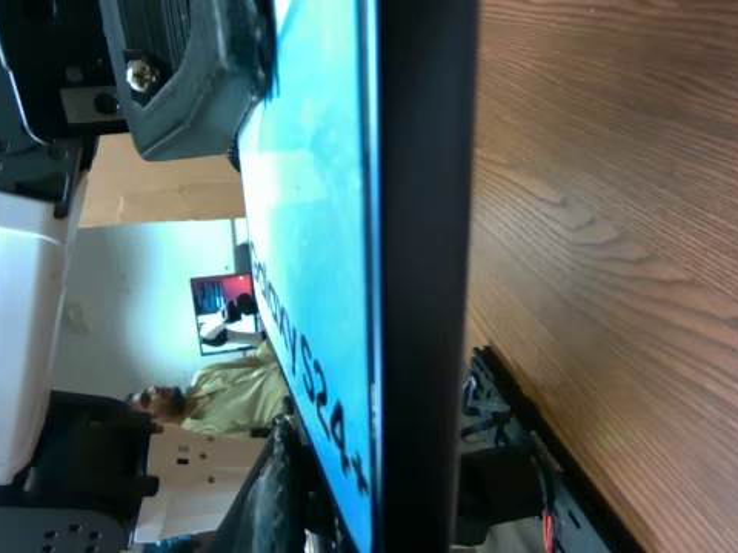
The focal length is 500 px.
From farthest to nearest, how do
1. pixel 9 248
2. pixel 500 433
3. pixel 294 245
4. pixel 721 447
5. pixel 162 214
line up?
1. pixel 162 214
2. pixel 500 433
3. pixel 721 447
4. pixel 9 248
5. pixel 294 245

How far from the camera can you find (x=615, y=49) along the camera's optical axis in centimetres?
36.1

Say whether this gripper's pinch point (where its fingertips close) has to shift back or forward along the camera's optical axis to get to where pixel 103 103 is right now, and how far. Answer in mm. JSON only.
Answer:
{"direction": "forward", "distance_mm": 31}

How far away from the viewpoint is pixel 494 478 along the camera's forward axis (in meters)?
0.44

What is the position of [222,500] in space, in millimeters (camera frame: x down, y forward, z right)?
(150, 327, -98)

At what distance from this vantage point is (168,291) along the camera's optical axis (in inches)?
144.08

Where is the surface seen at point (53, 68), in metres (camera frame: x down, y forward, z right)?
(-0.051, 0.116, -0.078)

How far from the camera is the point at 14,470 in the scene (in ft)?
0.87

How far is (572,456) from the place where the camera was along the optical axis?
44.5 cm

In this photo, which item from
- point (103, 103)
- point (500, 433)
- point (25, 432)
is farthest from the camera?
point (500, 433)

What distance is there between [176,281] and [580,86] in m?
3.63

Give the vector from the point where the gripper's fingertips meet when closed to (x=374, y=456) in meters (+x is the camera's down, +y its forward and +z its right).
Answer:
(-0.018, -0.050, 0.007)

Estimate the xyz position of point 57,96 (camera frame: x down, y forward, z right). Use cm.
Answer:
(-4.6, 12.1, -7.9)

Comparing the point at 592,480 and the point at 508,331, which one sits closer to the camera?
the point at 592,480

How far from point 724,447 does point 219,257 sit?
3.56m

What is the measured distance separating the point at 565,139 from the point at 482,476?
0.29 m

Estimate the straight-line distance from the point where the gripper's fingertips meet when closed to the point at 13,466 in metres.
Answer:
0.26

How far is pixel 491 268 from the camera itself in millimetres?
550

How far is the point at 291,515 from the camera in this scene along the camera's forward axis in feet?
0.21

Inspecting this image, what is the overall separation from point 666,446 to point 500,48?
37.8 cm

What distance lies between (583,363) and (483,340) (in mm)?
166

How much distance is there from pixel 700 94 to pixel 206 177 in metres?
0.70

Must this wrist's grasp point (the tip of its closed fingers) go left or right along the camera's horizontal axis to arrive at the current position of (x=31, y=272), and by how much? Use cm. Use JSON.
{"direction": "left", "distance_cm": 14.9}

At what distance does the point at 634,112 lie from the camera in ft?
1.15

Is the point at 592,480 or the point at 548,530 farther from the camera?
the point at 548,530

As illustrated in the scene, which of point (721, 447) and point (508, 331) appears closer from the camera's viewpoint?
point (721, 447)

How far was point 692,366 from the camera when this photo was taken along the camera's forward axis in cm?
32.6
